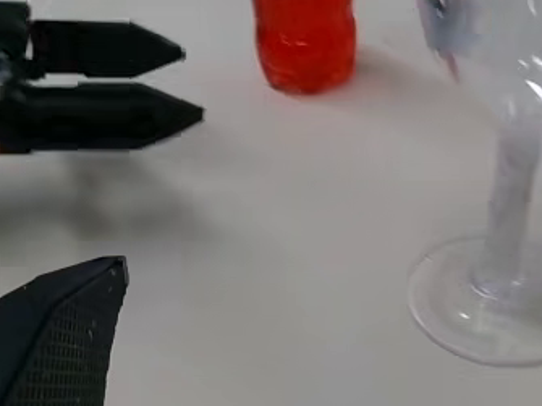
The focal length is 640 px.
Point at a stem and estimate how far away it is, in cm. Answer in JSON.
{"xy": [499, 267], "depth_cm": 23.9}
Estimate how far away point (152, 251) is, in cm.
30.2
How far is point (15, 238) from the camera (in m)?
0.319
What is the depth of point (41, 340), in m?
0.070
